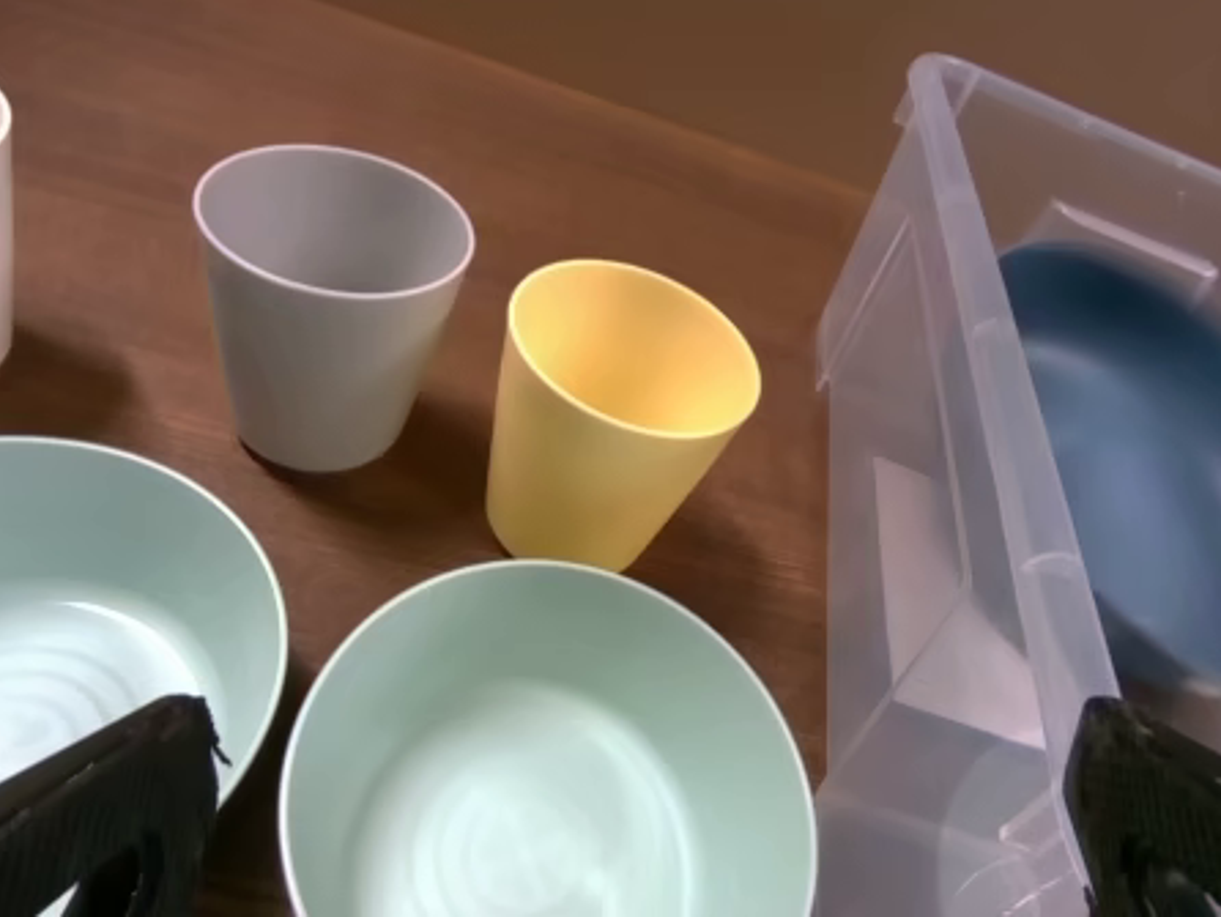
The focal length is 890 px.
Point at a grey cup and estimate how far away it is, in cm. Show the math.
Position in the image: (338, 242)
Endpoints: (333, 149), (333, 469)
Apparent size = 469 − 149 = 320 px
Real size ≈ 10.2 cm
Distance from the camera = focal length × real size / apparent size = 890 × 10.2 / 320 = 28.4 cm
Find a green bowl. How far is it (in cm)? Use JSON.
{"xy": [546, 770], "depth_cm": 24.3}
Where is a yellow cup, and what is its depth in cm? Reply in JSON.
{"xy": [631, 379], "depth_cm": 30.2}
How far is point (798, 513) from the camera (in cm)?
35.3
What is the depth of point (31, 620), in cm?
22.7
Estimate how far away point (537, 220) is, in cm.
45.0
